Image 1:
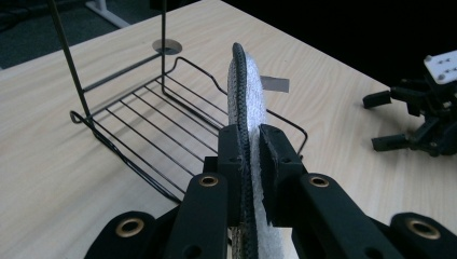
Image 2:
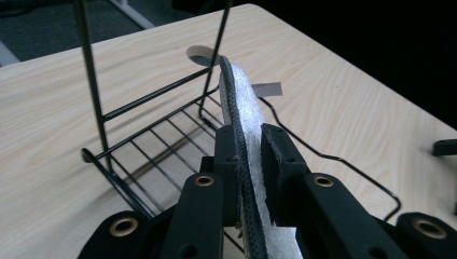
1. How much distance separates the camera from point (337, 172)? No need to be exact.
262 mm.
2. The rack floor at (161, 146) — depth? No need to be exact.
219 mm.
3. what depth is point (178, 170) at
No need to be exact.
208 mm.
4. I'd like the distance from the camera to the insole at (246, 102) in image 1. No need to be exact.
122 mm.
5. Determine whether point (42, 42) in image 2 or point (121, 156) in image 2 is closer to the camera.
Point (121, 156) in image 2.
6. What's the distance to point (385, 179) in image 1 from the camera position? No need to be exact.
313 mm.
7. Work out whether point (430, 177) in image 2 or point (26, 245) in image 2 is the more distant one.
Point (430, 177) in image 2.
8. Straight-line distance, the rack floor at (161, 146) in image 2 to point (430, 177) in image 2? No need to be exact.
341 mm.
